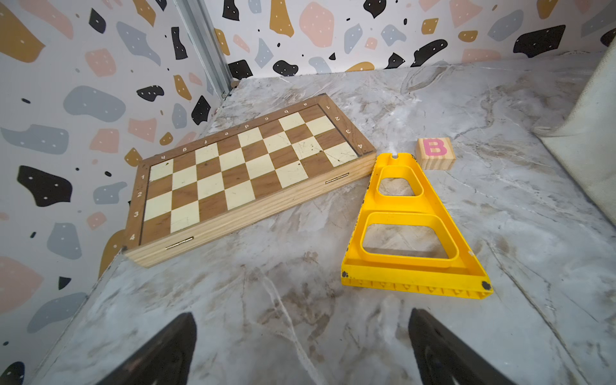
versus the wooden letter block located at <435, 154>, is the yellow stand located at <454, 277> farther or closer in camera depth?
Closer.
State whether the wooden letter block located at <435, 154> appears to the right or left of the fingertips in the image.
Right.
Answer down or up: on screen, which way is the wooden letter block located at <435, 154> from the yellow stand located at <454, 277>?
Up.
To be horizontally centred in the wrist-camera photo, does the yellow stand located at <454, 277> need to move right or left?
Left.
